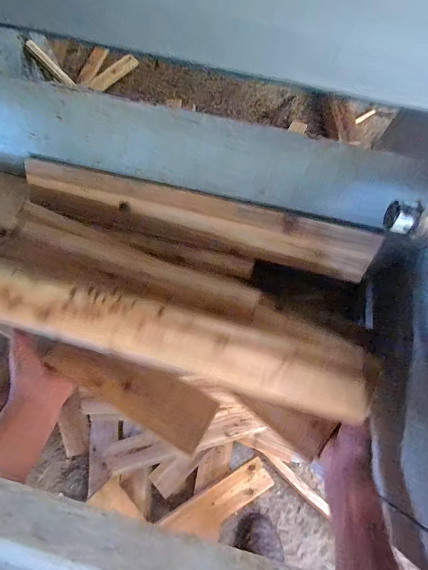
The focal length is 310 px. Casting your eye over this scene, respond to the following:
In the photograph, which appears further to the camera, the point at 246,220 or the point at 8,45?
the point at 8,45

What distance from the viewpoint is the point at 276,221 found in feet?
1.38

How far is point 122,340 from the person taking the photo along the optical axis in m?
0.34

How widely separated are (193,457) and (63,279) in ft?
1.74

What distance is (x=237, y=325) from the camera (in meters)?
0.36

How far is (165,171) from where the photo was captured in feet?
1.32

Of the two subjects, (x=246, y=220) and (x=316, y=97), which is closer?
(x=246, y=220)

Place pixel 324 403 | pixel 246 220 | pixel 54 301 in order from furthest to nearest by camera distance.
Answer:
pixel 246 220 > pixel 54 301 > pixel 324 403

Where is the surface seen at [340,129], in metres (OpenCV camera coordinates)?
(0.399, -0.492, 1.003)

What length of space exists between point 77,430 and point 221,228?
685 mm

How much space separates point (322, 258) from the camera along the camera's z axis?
416mm

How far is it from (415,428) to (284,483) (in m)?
0.58

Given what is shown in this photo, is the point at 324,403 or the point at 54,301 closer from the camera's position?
the point at 324,403

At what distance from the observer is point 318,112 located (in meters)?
1.07

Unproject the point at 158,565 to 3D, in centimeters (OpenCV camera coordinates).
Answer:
(-2.5, 12.9, 14.2)

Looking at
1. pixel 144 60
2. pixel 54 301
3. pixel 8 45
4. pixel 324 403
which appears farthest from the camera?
pixel 144 60

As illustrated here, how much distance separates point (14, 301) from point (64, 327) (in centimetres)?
6.7

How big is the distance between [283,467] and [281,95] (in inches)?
46.23

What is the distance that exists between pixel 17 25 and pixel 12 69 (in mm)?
75

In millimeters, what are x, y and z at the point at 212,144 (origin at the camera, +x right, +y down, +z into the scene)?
(-2, -151, 339)

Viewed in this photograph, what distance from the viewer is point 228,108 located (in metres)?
1.11

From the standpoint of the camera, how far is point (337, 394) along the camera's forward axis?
1.043 feet

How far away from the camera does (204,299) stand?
1.261 feet
